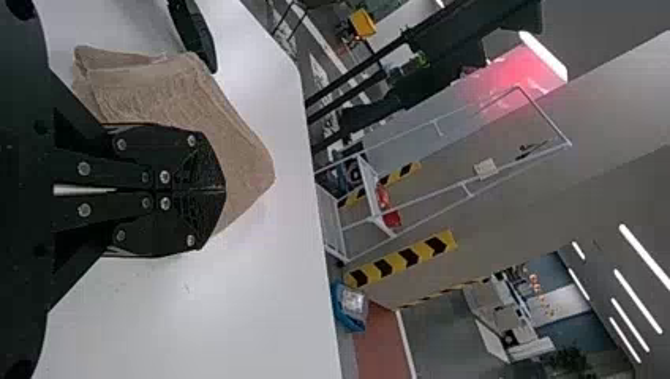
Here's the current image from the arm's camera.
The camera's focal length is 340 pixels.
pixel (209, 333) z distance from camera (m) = 0.31
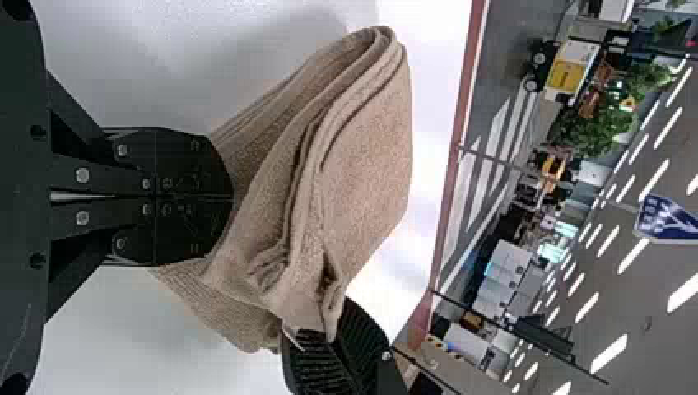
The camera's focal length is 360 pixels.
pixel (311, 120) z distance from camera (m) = 0.21
